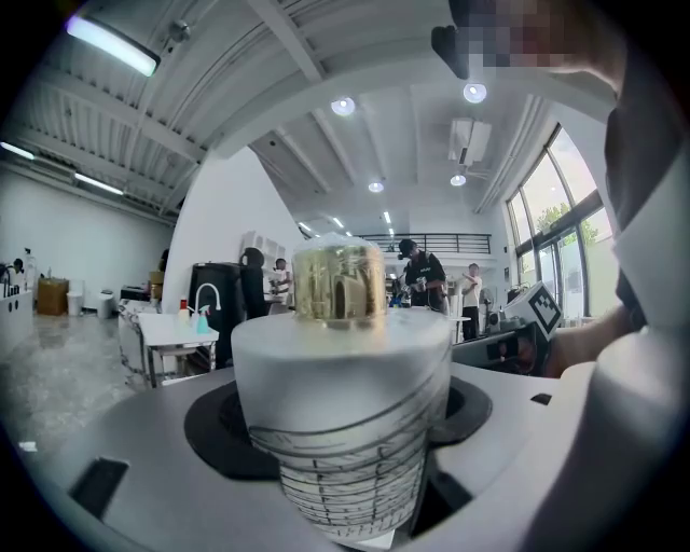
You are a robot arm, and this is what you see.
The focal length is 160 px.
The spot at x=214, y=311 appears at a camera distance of 1.2 meters.
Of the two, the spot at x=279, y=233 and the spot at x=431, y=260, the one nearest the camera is the spot at x=431, y=260.
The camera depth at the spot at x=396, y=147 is 4.6 meters.
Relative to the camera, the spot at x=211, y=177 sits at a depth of 1.5 meters.
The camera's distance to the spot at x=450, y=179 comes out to 5.1 meters.
